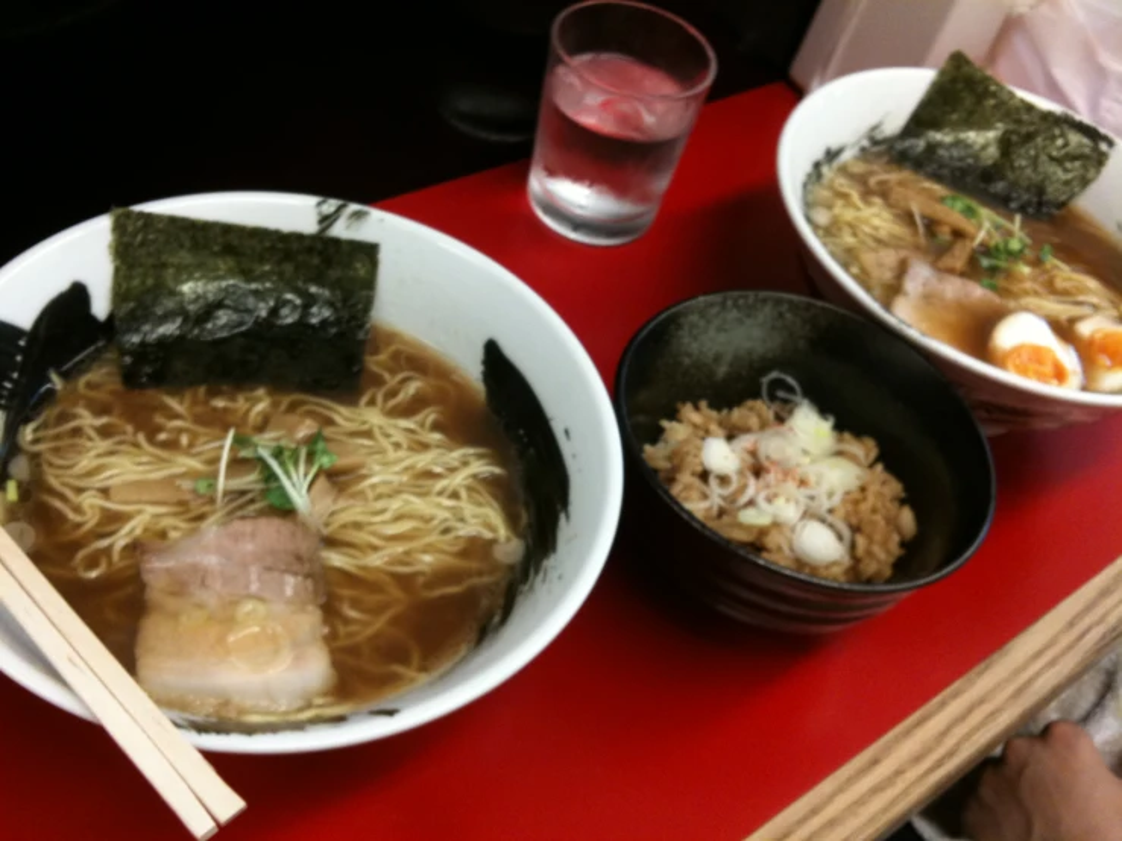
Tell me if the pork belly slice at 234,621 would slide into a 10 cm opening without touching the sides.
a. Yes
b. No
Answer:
a
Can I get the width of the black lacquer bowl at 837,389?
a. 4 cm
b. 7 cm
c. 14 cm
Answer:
c
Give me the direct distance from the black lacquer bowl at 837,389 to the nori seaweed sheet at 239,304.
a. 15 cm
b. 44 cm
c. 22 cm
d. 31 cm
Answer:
c
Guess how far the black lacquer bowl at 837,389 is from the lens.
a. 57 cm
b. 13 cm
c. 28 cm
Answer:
a
